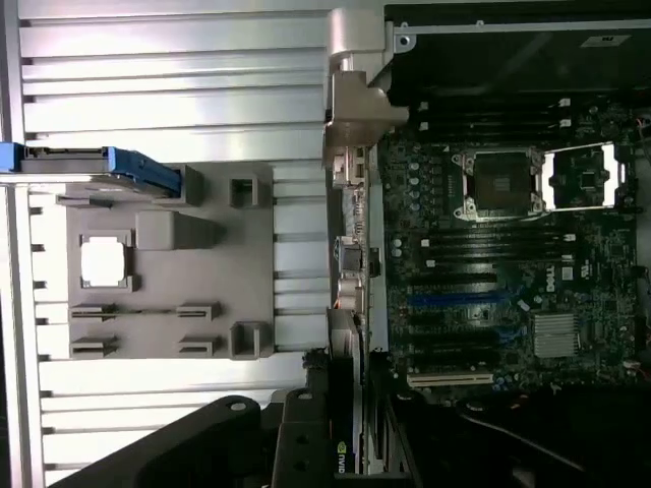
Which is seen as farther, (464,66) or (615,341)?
(615,341)

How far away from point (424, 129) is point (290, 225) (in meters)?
0.17

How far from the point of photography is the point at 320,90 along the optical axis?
42.2cm

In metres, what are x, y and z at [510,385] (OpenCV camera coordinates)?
(0.193, 0.143, 0.414)

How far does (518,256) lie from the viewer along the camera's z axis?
1.350 feet

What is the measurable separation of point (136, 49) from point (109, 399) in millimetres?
379

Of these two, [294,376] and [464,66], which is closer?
[464,66]

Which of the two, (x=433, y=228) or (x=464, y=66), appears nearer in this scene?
(x=464, y=66)

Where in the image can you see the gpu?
(348,453)

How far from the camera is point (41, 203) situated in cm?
42.9

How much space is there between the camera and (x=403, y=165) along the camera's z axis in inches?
16.11

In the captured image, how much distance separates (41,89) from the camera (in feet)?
1.40

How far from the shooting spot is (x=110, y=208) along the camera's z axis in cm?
41.4

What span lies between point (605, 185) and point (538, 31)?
18.0 cm

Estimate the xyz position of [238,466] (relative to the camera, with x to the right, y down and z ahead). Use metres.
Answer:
(-0.021, 0.053, 0.096)

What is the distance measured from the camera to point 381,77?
0.893 feet

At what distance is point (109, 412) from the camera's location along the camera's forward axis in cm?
43.2

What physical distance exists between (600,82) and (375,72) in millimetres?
274
